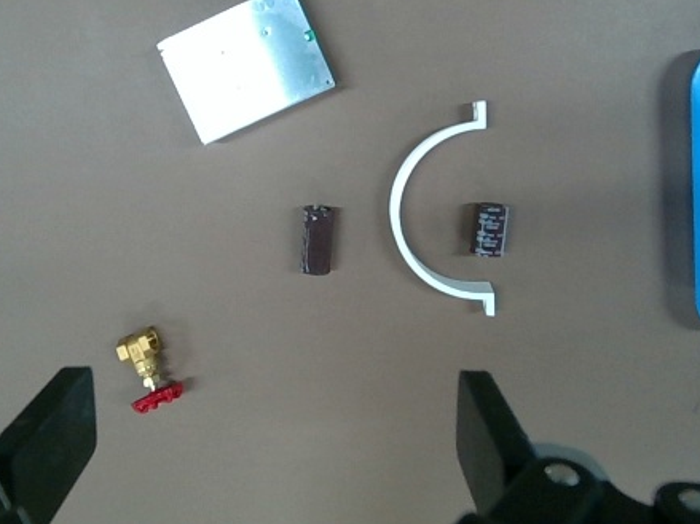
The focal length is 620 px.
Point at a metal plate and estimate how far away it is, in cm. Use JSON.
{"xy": [251, 61], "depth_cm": 54.3}
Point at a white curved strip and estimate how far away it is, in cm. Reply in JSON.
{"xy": [466, 290], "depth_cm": 57.6}
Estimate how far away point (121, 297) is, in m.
0.617
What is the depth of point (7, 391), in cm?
63.6
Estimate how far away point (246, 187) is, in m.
0.597
